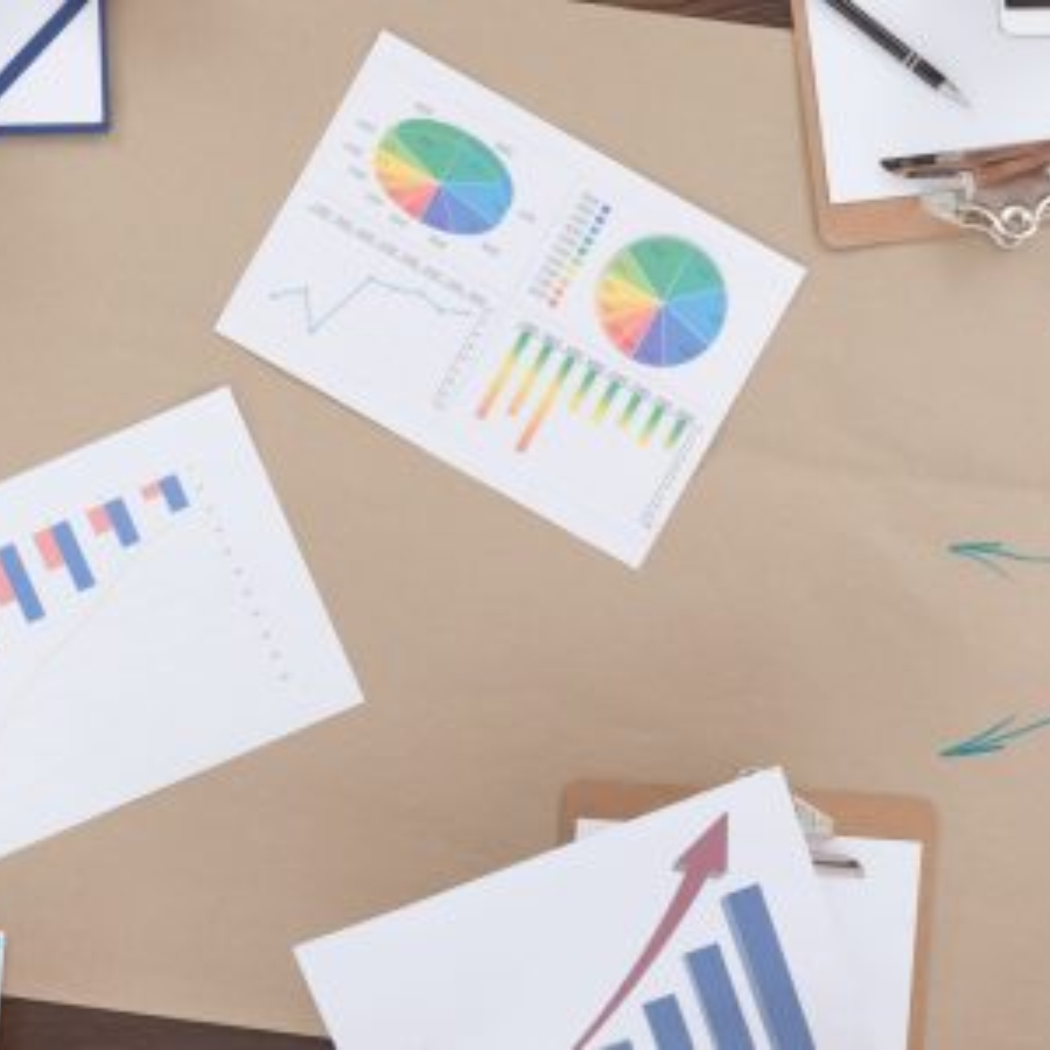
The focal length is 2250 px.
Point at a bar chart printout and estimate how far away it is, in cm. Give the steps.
Position in the image: (512, 302)
Opposite edges: (295, 183), (722, 421)
Size in the image = √((722 - 295)² + (421 - 183)²) = 489 px
Actual size ≈ 29.3 cm
Depth = focal length × actual size / size in the image = 2250 × 29.3 / 489 = 134.8 cm
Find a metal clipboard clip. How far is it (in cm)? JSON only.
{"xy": [1002, 183], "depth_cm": 132.6}
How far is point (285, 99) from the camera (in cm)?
134.2
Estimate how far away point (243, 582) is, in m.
1.350
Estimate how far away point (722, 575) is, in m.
1.350
